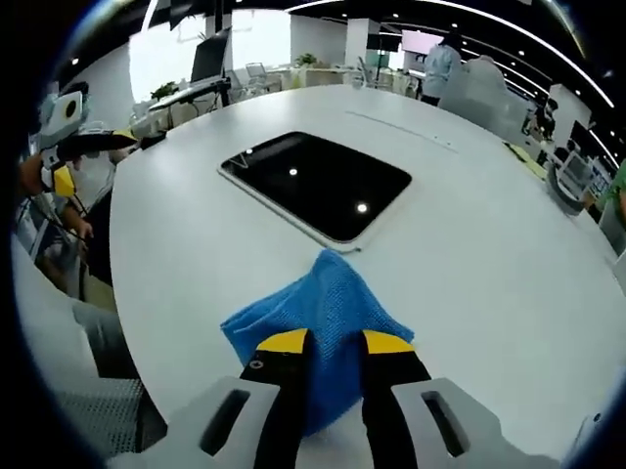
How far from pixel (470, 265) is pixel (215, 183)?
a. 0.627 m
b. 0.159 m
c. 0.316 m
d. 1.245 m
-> c
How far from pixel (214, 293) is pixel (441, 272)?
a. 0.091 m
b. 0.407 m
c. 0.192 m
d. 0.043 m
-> c
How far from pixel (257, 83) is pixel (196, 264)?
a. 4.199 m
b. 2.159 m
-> a
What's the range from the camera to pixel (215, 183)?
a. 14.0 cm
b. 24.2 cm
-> b
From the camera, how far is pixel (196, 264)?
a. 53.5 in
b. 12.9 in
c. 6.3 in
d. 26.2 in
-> c
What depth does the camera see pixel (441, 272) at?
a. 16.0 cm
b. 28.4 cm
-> a
